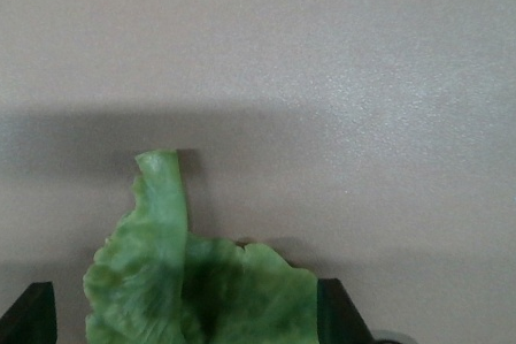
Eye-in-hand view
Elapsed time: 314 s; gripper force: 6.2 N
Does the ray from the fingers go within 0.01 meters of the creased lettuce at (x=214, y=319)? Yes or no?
No

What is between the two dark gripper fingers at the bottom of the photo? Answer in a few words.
A green leaf

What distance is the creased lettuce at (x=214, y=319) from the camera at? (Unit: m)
Approximately 0.18 meters

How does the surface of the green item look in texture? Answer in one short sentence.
It looks crinkled and bumpy, with wavy edges.

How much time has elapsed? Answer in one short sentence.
The elapsed time is 314 s.

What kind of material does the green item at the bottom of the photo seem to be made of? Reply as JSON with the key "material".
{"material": "leafy plant matter"}

